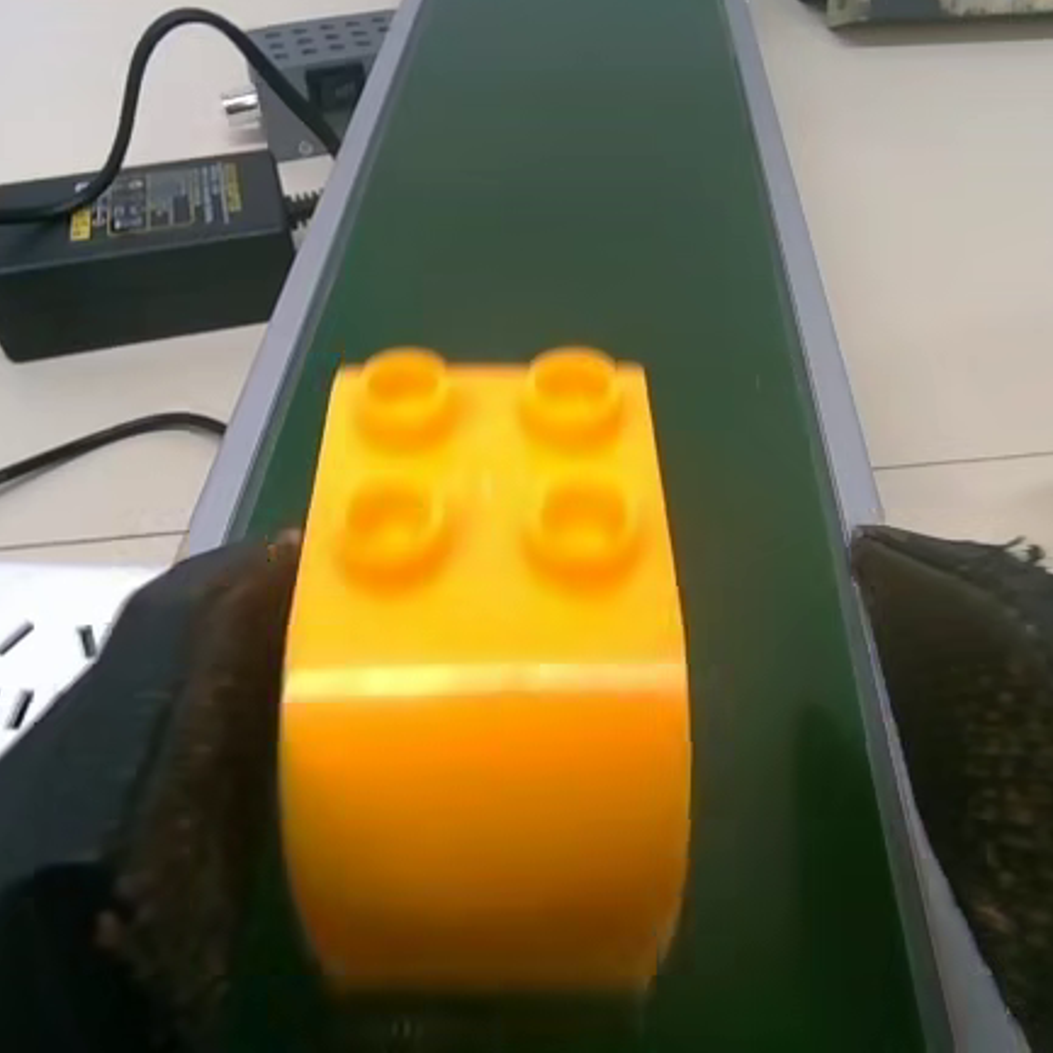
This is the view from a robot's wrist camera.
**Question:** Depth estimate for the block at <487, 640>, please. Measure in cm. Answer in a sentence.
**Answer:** The distance between the lens and the block at <487, 640> is 7.8 cm.

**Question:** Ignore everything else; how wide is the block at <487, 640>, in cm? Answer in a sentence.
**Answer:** A gripper closing on the block at <487, 640> needs an opening of about 3.2 cm.

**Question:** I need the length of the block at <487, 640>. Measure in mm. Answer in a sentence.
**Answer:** The object referred to as the block at <487, 640> is roughly 59 mm long.

